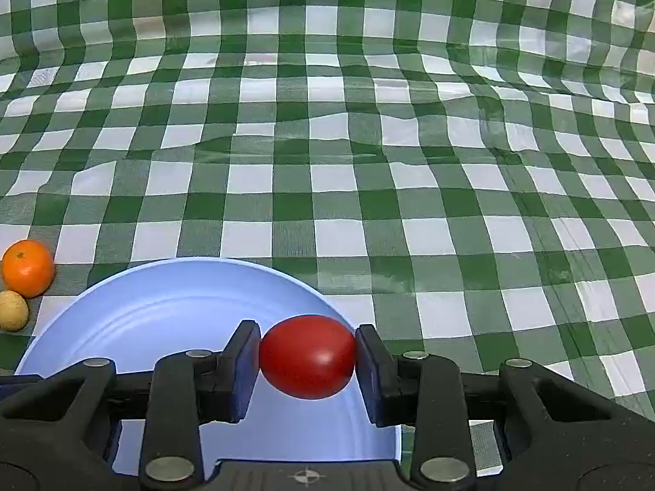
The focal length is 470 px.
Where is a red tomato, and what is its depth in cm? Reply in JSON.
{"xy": [306, 353], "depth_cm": 13.3}
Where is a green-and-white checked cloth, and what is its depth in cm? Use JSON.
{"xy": [462, 70], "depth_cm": 46.0}
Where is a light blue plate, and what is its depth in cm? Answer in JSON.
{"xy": [151, 311], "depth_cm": 25.4}
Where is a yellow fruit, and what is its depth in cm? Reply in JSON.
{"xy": [9, 308], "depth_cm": 24.1}
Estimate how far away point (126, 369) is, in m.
0.233
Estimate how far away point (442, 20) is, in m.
0.457
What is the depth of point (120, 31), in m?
0.440
